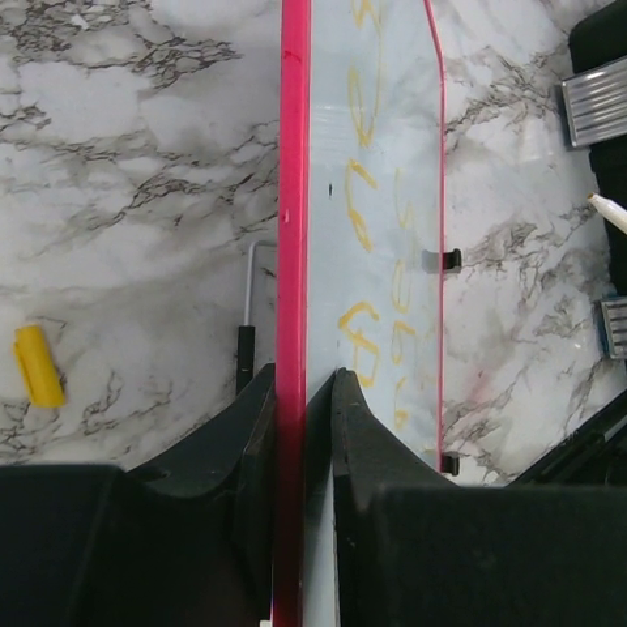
Tell me the distance between the camera and the yellow marker cap. [cm] Leave out the unit.
24.8

how long the yellow marker cap is? [cm] Leave out the unit.
4.1

